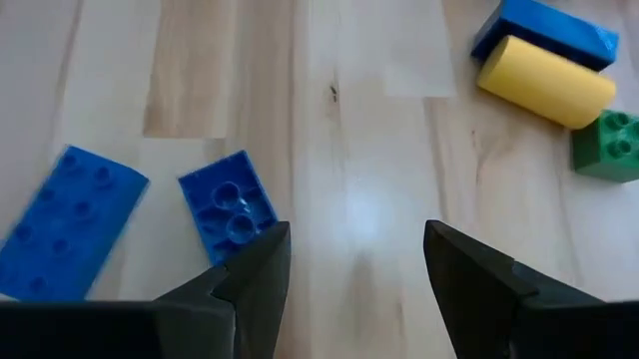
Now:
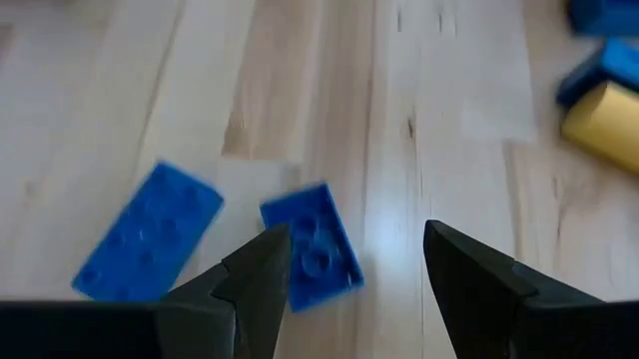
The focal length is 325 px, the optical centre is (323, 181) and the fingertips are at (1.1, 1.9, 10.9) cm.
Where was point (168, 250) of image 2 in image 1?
[86, 235]
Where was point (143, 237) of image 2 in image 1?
[57, 225]
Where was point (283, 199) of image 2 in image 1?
[201, 171]
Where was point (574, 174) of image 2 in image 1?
[491, 125]
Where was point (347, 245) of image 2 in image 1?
[269, 207]
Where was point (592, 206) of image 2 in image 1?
[507, 153]
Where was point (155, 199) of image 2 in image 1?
[67, 185]
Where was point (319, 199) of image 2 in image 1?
[239, 167]
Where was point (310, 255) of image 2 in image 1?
[235, 222]
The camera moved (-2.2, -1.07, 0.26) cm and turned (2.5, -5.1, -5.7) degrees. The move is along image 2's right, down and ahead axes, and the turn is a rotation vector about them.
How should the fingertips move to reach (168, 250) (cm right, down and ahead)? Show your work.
Same point in image 1: (86, 235)
Lens distortion: small
Corrected for the turn = (86, 235) rotated by (-2.5, 5.1, 5.7) degrees = (122, 225)
Disparity in x = 122 - 168 = -46 px
Pixels from centre = 122 - 323 = -201 px
Depth = (focal length · move right - pixels from centre · move ahead) / disparity = (325 · (-2.2) - (-201) · 0.26) / (-46) = (-715 - (-52.26)) / (-46) = -662.74 / (-46) = 14.4 cm
Right of the camera = (x - centre x) · depth / focal length = (168 - 323) · 14.4 / 325 = -6.9 cm
Down from the camera = (y - centre y) · depth / focal length = (250 - 181) · 14.4 / 325 = 3.1 cm
Offset = (right, down, depth) - fingertips = (-6.9, 3.1, 14.4) - (1.1, 1.9, 10.9) = (-8.0, 1.2, 3.5) cm
Between the fingers? no
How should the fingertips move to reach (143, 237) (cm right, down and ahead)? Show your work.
Same point in image 1: (57, 225)
Lens distortion: small
Corrected for the turn = (57, 225) rotated by (-2.5, 5.1, 5.7) degrees = (98, 212)
Disparity in x = 98 - 143 = -45 px
Pixels from centre = 98 - 323 = -225 px
Depth = (focal length · move right - pixels from centre · move ahead) / disparity = (325 · (-2.2) - (-225) · 0.26) / (-45) = (-715 - (-58.5)) / (-45) = -656.5 / (-45) = 14.6 cm
Right of the camera = (x - centre x) · depth / focal length = (143 - 323) · 14.6 / 325 = -8.1 cm
Down from the camera = (y - centre y) · depth / focal length = (237 - 181) · 14.6 / 325 = 2.5 cm
Offset = (right, down, depth) - fingertips = (-8.1, 2.5, 14.6) - (1.1, 1.9, 10.9) = (-9.2, 0.6, 3.7) cm
Between the fingers? no
